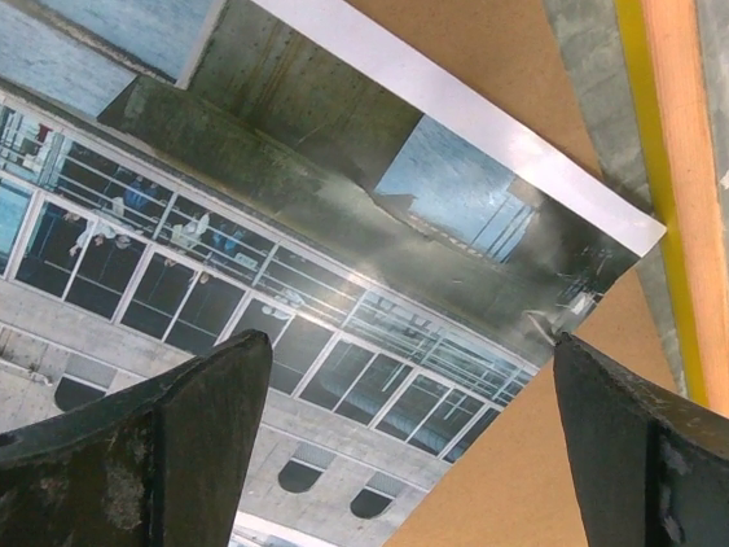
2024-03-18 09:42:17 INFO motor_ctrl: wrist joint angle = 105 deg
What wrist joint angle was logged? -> 105 deg
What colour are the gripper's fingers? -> The gripper's fingers are black.
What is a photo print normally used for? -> It is normally used for displaying or keeping a picture.
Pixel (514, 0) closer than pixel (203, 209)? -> Yes.
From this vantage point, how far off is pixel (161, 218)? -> 0.196 metres.
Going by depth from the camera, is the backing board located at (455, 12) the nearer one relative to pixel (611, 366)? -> No.
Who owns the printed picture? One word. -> Unknown
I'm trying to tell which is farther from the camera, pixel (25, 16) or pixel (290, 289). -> Pixel (290, 289).
